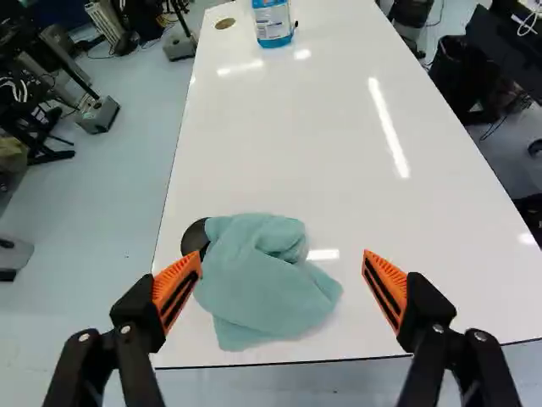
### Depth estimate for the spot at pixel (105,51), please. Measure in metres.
2.79

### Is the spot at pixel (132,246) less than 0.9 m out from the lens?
No

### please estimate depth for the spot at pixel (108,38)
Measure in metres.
2.58

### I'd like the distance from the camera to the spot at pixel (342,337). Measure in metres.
0.26

